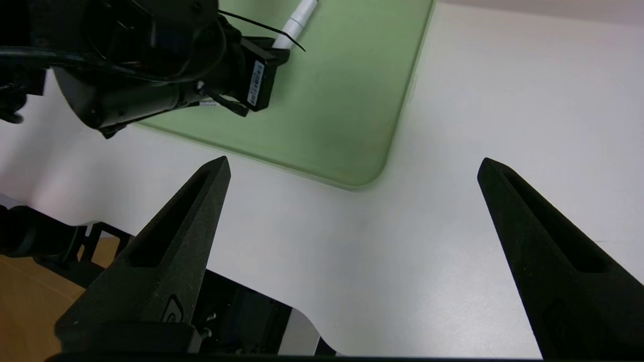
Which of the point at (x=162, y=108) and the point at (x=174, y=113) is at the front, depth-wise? point at (x=162, y=108)
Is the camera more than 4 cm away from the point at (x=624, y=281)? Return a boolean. True
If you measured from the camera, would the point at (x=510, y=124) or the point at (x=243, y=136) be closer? point at (x=510, y=124)
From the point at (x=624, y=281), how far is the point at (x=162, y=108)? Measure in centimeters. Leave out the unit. 27.1
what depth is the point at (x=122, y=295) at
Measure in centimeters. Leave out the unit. 6.5
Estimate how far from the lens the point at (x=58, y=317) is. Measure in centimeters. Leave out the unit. 144.8
